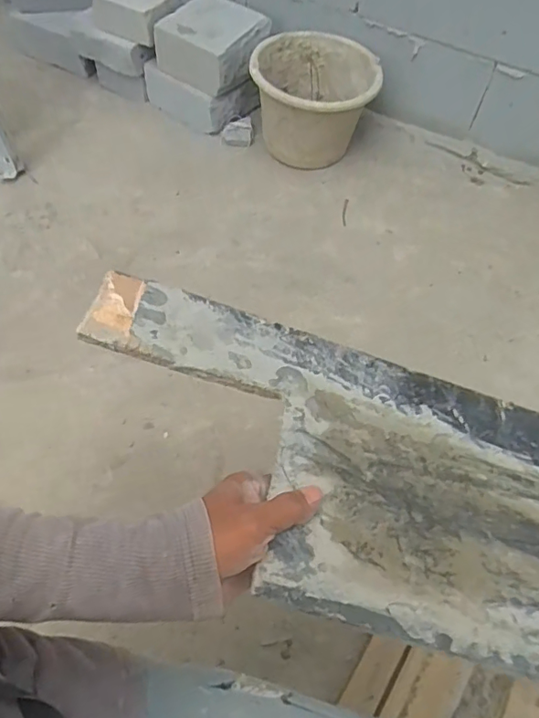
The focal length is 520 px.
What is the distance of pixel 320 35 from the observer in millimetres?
1202

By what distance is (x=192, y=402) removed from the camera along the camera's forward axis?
886 mm

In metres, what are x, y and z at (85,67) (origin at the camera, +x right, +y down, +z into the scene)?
(-0.470, -0.746, 1.325)

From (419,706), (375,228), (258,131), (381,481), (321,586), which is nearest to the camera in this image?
(321,586)

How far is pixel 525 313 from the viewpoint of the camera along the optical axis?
103.1 cm

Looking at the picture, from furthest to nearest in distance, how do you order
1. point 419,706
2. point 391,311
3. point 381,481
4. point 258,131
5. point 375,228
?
1. point 258,131
2. point 375,228
3. point 391,311
4. point 419,706
5. point 381,481

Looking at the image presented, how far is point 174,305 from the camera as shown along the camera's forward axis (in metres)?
0.475

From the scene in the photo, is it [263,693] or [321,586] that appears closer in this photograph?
[321,586]

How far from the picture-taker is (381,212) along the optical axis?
3.800 ft

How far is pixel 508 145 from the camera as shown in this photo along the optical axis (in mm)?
1213

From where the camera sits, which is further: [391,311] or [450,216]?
[450,216]

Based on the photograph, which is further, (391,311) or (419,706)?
(391,311)

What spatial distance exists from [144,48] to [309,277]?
69.2 centimetres

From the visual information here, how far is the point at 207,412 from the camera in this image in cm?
87.9

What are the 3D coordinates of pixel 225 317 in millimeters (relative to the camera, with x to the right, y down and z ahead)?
(-42, -39, 487)

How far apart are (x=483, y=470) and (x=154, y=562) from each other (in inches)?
11.58

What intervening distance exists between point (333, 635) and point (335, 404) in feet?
1.374

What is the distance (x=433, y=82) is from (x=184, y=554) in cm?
124.1

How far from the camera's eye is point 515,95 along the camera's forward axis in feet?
3.752

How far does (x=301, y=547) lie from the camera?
1.258 feet

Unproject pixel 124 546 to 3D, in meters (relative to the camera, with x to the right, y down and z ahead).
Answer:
(-0.097, 0.125, 0.347)

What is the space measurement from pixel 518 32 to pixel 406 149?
31.1cm

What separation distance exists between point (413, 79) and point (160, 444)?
3.371 ft
